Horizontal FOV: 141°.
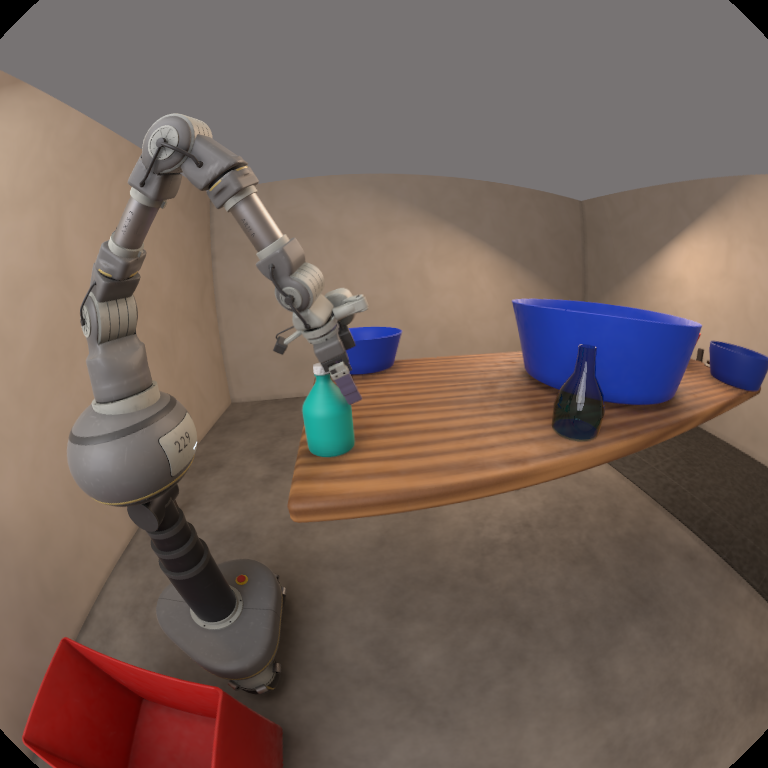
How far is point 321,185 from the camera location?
2.738 meters

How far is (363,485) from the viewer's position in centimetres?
51.2

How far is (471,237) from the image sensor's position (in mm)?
3119

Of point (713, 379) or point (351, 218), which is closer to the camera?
point (713, 379)

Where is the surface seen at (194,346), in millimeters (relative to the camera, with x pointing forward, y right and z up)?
(2440, -1712, 339)

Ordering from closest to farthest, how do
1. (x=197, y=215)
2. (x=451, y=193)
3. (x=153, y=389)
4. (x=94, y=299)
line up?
(x=94, y=299) < (x=153, y=389) < (x=197, y=215) < (x=451, y=193)

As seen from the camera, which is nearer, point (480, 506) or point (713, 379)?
point (713, 379)

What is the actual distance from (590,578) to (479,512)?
69.9cm

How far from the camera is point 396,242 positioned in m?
3.040

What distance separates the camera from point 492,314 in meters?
3.427

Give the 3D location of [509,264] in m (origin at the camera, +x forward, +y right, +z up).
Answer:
(3.268, 1.473, 1.403)

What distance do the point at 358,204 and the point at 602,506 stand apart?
10.912 feet

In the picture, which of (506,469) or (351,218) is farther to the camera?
(351,218)

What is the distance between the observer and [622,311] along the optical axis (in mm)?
1107

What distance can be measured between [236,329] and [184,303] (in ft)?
2.775

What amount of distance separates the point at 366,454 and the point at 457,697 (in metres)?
0.902

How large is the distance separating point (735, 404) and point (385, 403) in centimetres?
140.5

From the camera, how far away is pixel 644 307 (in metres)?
2.523

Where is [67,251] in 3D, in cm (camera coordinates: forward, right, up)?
(84.9, -154.9, 64.9)

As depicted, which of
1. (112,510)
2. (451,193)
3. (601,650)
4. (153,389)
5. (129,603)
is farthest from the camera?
(451,193)

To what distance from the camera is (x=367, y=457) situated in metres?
0.599

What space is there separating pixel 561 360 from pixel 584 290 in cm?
368.5

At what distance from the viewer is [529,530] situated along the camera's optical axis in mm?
1331
